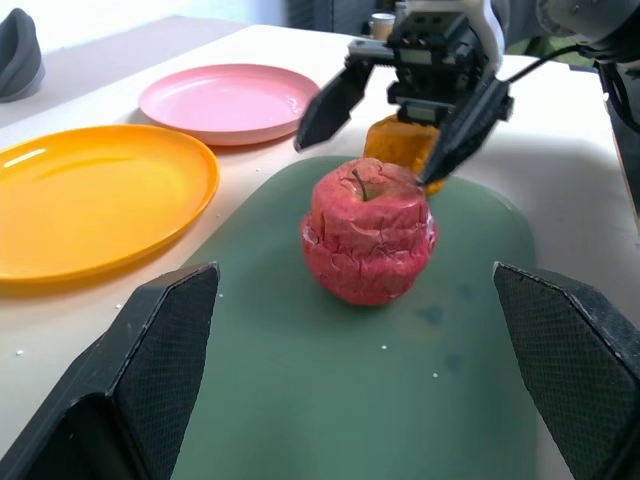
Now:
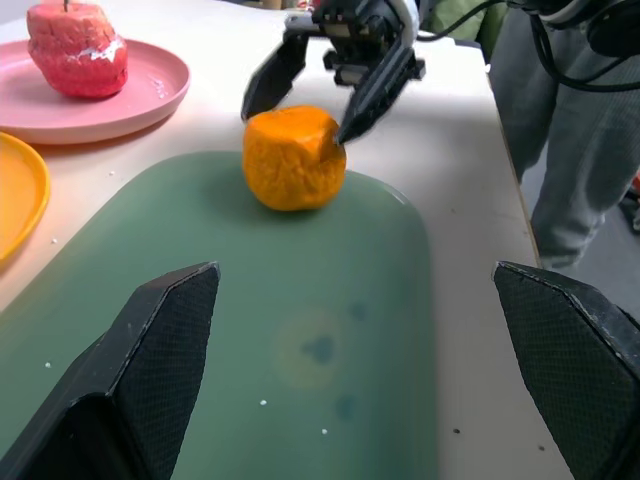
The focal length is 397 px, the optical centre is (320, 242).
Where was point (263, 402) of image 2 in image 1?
[383, 347]
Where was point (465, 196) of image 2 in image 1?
[574, 208]
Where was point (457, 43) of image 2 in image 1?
[571, 68]
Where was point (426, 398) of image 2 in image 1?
hidden
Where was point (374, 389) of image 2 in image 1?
[479, 352]
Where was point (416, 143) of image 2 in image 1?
[526, 160]
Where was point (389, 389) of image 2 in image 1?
[492, 354]
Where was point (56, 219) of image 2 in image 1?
[220, 200]
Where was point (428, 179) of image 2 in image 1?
[536, 191]
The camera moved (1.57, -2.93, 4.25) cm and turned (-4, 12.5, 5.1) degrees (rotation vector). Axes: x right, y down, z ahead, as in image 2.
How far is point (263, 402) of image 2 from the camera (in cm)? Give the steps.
Match in image 1: (383, 347)
Lens distortion: small
Without the rotation = (383, 347) rotated by (4, -12.5, -5.1) degrees = (303, 315)
Disparity in y = 315 - 402 = -87 px
Pixels from centre = 315 - 242 = 73 px
Depth = (focal length * move down - pixels from centre * move ahead) / disparity = (397 * (-2.93) - 73 * 4.25) / (-87) = (-1163.21 - 310.25) / (-87) = -1473.46 / (-87) = 16.9 cm
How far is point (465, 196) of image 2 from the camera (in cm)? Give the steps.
Match in image 1: (574, 208)
Lens distortion: small
Without the rotation = (574, 208) rotated by (4, -12.5, -5.1) degrees = (463, 168)
Disparity in y = 168 - 196 = -28 px
Pixels from centre = 168 - 242 = -74 px
Depth = (focal length * move down - pixels from centre * move ahead) / disparity = (397 * (-2.93) - (-74) * 4.25) / (-28) = (-1163.21 - (-314.5)) / (-28) = -848.71 / (-28) = 30.3 cm
